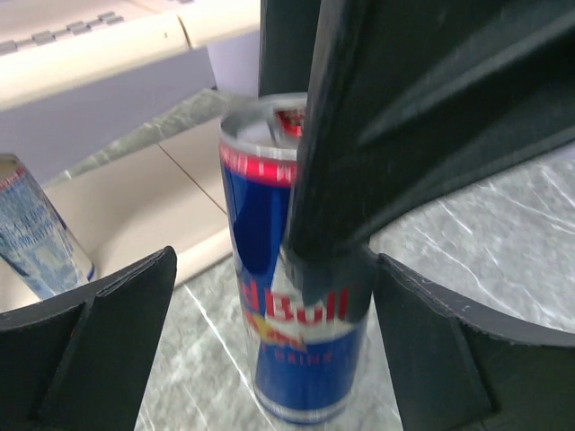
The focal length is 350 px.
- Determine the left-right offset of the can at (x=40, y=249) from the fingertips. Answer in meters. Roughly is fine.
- 0.19 meters to the left
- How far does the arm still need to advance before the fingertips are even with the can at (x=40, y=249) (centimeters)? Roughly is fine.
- 7 centimeters
